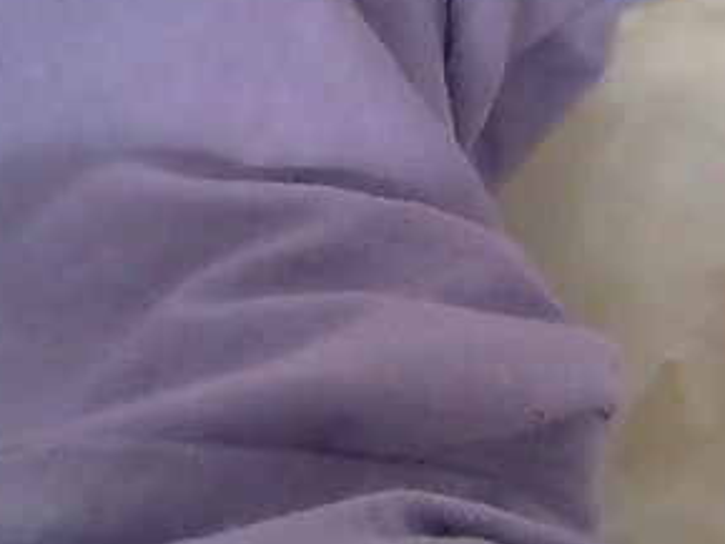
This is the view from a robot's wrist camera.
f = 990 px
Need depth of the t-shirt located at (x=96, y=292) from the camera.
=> Roughly 0.130 metres.
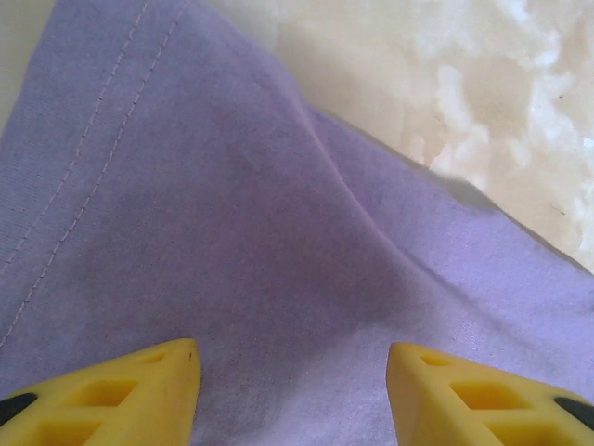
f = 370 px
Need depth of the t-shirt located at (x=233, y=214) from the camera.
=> Roughly 0.103 metres.
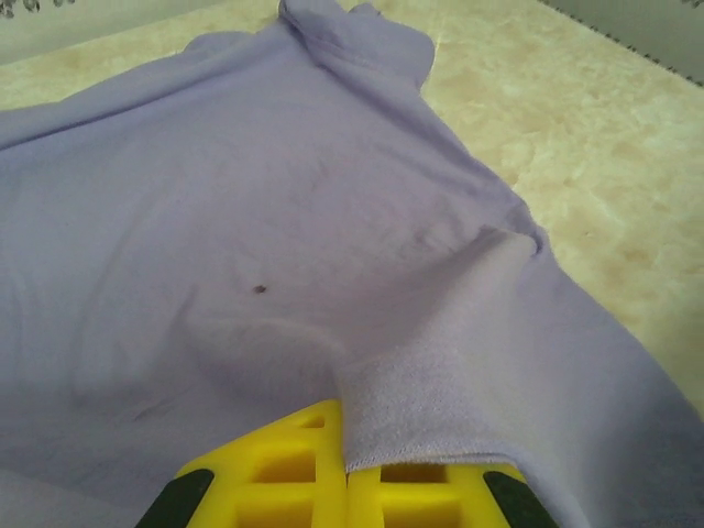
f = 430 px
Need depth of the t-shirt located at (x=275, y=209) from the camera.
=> Roughly 0.350 metres.
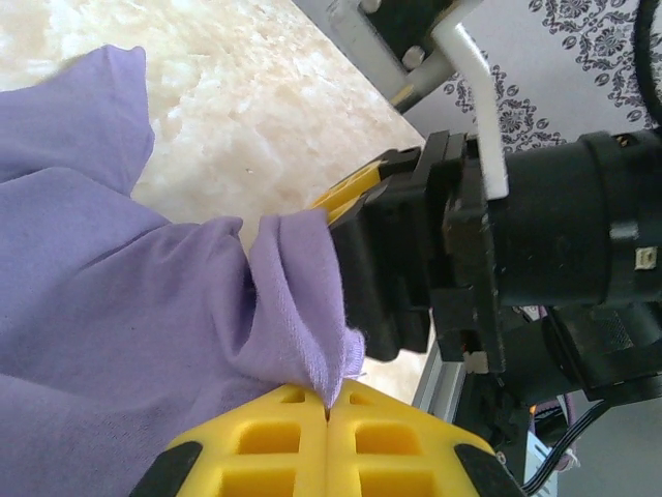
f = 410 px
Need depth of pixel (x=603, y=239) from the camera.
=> Roughly 0.119 metres.
